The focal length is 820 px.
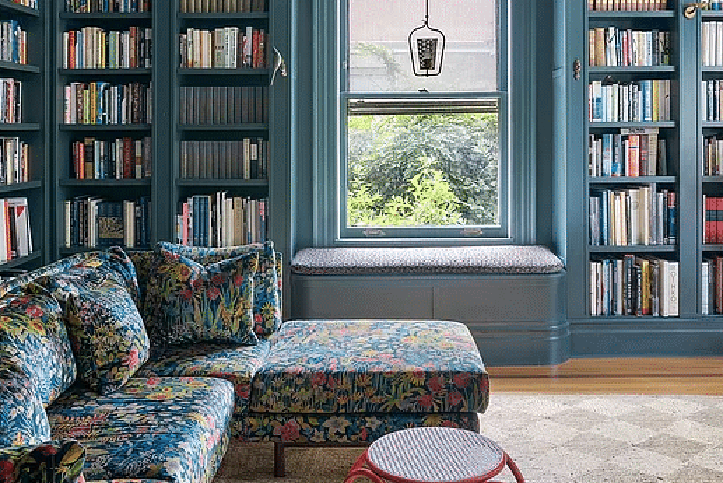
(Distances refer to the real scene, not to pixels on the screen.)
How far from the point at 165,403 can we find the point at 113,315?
40 centimetres

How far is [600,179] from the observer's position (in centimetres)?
456

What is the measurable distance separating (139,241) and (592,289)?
2.54 metres

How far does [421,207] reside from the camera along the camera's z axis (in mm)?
5064

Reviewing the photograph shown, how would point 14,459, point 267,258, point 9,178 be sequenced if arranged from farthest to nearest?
point 9,178 → point 267,258 → point 14,459

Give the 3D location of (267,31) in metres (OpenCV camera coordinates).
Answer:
(-0.52, -1.17, 4.48)

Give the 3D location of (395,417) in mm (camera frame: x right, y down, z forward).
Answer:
(121, 603, 2953)

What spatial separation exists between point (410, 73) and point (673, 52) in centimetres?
153

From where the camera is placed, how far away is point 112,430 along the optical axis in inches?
95.2

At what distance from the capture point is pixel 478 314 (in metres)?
4.53

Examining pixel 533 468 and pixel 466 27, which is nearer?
pixel 533 468

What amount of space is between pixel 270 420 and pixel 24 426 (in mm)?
1046

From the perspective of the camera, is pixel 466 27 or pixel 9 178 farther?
pixel 466 27

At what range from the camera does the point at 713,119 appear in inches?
177

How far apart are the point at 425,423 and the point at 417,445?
2.42ft

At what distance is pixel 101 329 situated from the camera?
281 cm

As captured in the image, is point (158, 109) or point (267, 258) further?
point (158, 109)

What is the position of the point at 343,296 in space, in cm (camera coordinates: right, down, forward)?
(-9, 29, 459)

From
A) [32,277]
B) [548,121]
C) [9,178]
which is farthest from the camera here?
[548,121]

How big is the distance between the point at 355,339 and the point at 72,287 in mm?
1102

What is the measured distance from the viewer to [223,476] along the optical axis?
122 inches

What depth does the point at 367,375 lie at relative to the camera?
2.93 m

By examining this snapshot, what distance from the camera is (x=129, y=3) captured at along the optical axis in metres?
4.46
